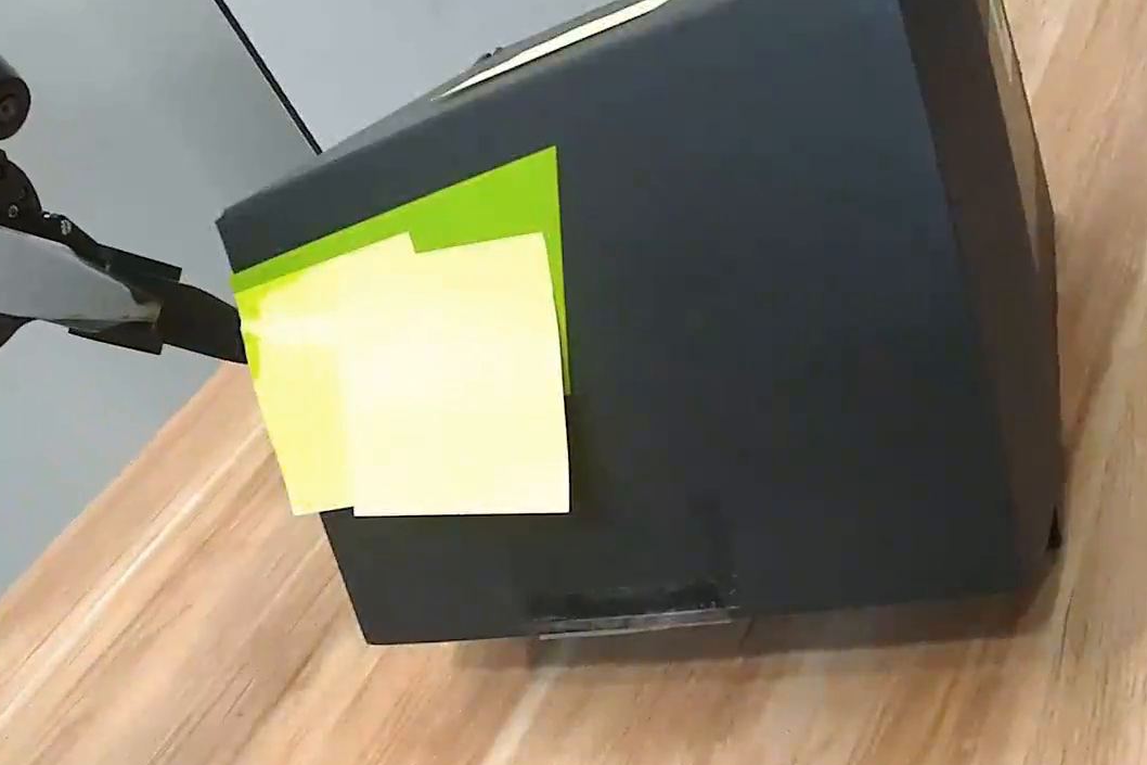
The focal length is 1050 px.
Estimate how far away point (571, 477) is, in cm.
30.6
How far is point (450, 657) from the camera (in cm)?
42.7
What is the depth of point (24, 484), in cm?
191.2
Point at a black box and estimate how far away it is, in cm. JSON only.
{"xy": [799, 179], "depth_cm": 24.4}
